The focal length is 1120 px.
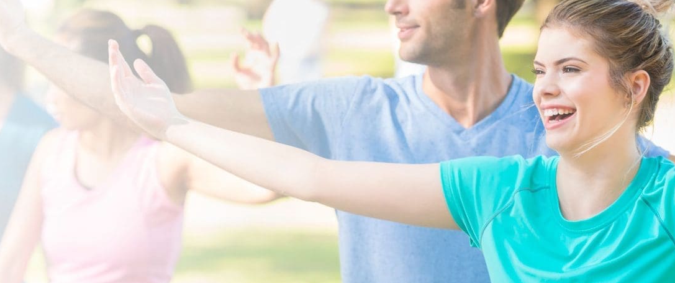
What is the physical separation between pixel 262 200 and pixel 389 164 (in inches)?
37.3

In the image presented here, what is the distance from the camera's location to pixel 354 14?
33012mm

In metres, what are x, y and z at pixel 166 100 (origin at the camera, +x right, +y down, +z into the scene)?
(-0.36, -0.09, 2.35)

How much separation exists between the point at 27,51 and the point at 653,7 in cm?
142

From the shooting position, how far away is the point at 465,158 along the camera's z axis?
228 cm

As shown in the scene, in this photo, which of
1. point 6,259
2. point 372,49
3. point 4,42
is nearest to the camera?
point 4,42

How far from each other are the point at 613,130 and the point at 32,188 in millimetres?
1835

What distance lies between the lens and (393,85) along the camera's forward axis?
2897 millimetres

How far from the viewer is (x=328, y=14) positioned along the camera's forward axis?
9753 millimetres

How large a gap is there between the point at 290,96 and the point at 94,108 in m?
0.48

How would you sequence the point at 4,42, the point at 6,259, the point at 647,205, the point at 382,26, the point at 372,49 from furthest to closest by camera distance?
1. the point at 382,26
2. the point at 372,49
3. the point at 6,259
4. the point at 4,42
5. the point at 647,205

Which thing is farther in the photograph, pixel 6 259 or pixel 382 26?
pixel 382 26

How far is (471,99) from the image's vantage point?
9.33 ft

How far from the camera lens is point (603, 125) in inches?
86.3

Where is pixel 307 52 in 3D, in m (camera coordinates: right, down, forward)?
(-0.21, -0.62, 7.76)

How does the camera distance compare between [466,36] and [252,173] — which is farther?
[466,36]

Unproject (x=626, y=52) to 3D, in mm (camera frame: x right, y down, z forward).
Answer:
(564, -174, 2188)

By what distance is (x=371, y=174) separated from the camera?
7.32ft

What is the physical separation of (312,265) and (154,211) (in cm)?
407

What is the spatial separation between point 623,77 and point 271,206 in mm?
7425

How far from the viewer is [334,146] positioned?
279 cm

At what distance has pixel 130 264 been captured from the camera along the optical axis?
10.3 ft
